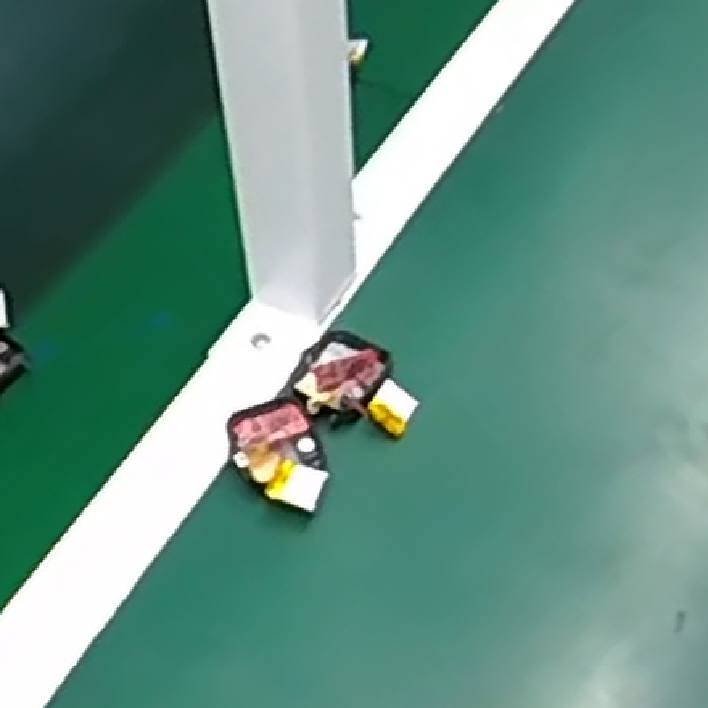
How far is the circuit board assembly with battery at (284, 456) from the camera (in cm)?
55.5
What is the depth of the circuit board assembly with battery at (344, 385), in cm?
57.7
